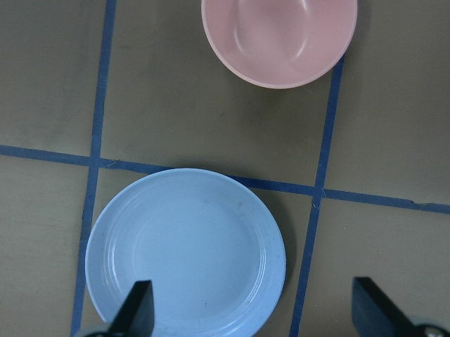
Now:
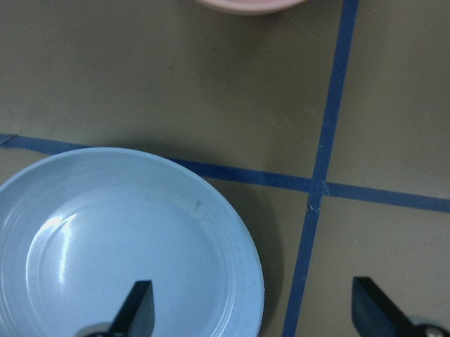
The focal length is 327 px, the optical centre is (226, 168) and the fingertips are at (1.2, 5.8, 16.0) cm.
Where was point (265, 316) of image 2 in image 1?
[285, 279]
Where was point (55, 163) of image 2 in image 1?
[149, 179]
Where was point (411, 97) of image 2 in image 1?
[378, 132]
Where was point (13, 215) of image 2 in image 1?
[119, 215]
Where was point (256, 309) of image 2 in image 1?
[280, 275]
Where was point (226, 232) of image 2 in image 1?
[259, 222]
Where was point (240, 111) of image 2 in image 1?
[267, 142]
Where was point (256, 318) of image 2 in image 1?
[280, 281]
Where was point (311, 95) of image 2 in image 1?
[312, 131]
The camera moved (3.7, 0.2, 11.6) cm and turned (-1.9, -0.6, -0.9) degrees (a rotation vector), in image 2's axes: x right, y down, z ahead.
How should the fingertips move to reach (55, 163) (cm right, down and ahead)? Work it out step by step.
Same point in image 1: (149, 179)
Lens distortion: small
Without the rotation = (149, 179) rotated by (1.9, 0.6, 0.9) degrees = (153, 167)
Shift in x = 153 - 55 = 98 px
Pixels from centre = 153 - 226 = -73 px
Depth = (focal length * move right - pixels from centre * move ahead) / shift = (327 * 3.7 - (-73) * 11.6) / 98 = (1209.9 - (-846.8)) / 98 = 2056.7 / 98 = 21.0 cm
Right of the camera = (x - centre x) * depth / focal length = (55 - 226) * 21.0 / 327 = -11.0 cm
Down from the camera = (y - centre y) * depth / focal length = (163 - 168) * 21.0 / 327 = -0.3 cm
From the fingertips = (right, down, depth) - fingertips = (-11.0, -0.3, 21.0) - (1.2, 5.8, 16.0) = (-12.2, -6.1, 5.0) cm
Between the fingers? no
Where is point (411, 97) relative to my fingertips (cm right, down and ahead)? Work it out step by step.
Same point in image 1: (378, 132)
Lens distortion: small
Without the rotation = (378, 132) rotated by (1.9, 0.6, 0.9) degrees = (383, 123)
Shift in x = 383 - 411 = -28 px
Pixels from centre = 383 - 226 = 157 px
Depth = (focal length * move right - pixels from centre * move ahead) / shift = (327 * 3.7 - 157 * 11.6) / (-28) = (1209.9 - 1821.2) / (-28) = -611.3 / (-28) = 21.8 cm
Right of the camera = (x - centre x) * depth / focal length = (411 - 226) * 21.8 / 327 = 12.3 cm
Down from the camera = (y - centre y) * depth / focal length = (97 - 168) * 21.8 / 327 = -4.7 cm
From the fingertips = (right, down, depth) - fingertips = (12.3, -4.7, 21.8) - (1.2, 5.8, 16.0) = (11.1, -10.5, 5.8) cm
Between the fingers? no
